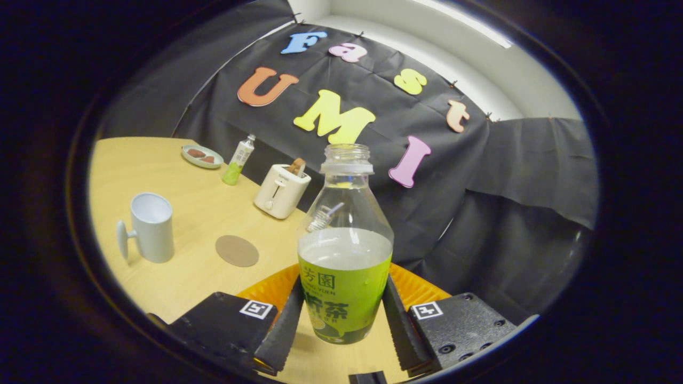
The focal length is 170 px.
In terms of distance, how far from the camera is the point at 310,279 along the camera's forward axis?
0.298 feet

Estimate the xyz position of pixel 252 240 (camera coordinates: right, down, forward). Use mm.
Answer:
(-232, 129, 366)

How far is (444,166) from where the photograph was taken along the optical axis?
88.3 cm

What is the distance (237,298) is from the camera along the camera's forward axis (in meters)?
0.062

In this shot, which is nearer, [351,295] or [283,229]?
[351,295]

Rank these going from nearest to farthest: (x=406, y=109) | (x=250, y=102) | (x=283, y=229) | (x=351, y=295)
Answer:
1. (x=351, y=295)
2. (x=283, y=229)
3. (x=250, y=102)
4. (x=406, y=109)

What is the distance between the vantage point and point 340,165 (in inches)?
3.86

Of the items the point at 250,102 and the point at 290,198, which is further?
the point at 250,102

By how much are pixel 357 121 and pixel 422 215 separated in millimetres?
683

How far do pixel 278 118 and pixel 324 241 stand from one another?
2.822 feet

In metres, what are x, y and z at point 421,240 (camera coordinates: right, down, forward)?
(0.446, 0.307, 0.916)

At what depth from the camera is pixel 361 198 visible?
10.1cm

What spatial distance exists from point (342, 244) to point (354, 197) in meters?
0.032

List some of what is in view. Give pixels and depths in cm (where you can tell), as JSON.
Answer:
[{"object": "table", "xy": [187, 213]}, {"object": "uncapped bottle", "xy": [344, 250], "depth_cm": 8.9}]

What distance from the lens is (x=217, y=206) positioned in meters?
0.390

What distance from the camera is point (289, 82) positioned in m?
0.698

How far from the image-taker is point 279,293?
3.35 inches

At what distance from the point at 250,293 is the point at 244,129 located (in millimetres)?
901
